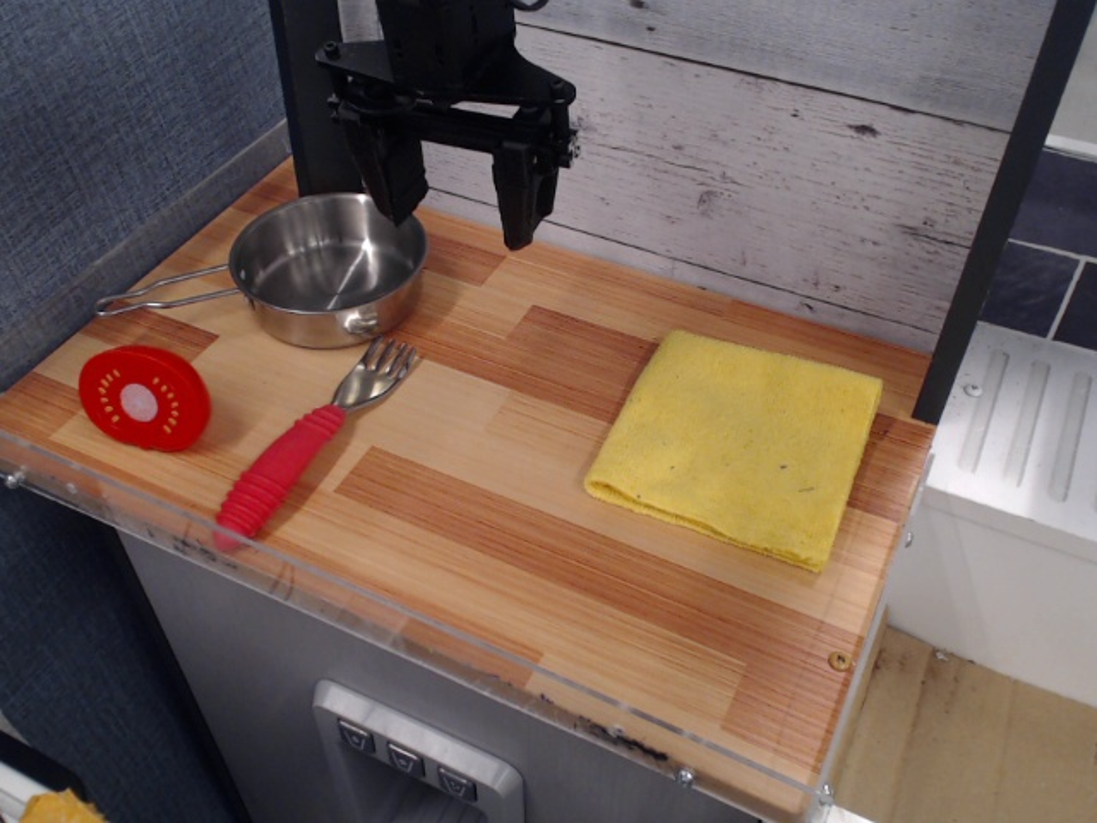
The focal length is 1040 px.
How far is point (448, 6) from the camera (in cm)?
33.7
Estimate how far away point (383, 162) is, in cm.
39.8
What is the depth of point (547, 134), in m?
0.369
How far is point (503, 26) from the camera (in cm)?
37.4
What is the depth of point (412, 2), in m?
0.338
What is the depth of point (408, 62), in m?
0.358
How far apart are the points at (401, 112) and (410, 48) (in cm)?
3.7
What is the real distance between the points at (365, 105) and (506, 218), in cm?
6.6
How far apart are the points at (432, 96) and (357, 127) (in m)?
0.040
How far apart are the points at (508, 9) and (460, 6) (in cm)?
3.6
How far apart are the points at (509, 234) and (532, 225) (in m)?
0.011
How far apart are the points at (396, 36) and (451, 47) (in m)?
0.020
